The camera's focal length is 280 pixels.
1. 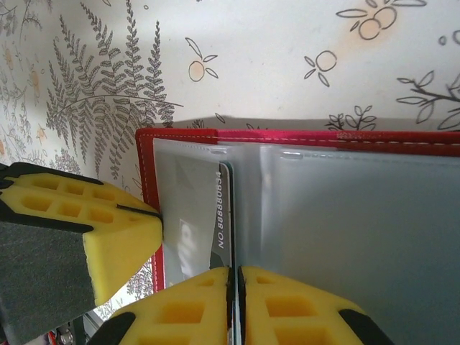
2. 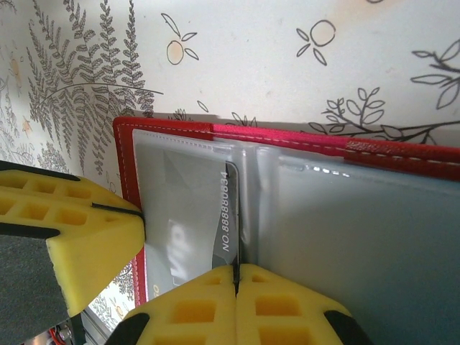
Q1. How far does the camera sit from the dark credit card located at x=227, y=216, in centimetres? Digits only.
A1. 9.2

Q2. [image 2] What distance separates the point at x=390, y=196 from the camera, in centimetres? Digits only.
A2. 6.0

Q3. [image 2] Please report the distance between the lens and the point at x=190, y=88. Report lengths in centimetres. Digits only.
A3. 9.5

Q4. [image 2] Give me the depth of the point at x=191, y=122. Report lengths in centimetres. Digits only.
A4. 9.6

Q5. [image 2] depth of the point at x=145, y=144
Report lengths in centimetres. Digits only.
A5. 11.4

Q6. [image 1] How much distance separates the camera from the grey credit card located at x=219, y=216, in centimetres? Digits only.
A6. 10.7

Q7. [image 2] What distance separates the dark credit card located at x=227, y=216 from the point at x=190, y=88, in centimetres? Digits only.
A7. 4.5

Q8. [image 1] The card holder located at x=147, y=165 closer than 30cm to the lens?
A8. Yes

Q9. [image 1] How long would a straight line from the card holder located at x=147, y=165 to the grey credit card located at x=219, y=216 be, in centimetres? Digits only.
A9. 5.3

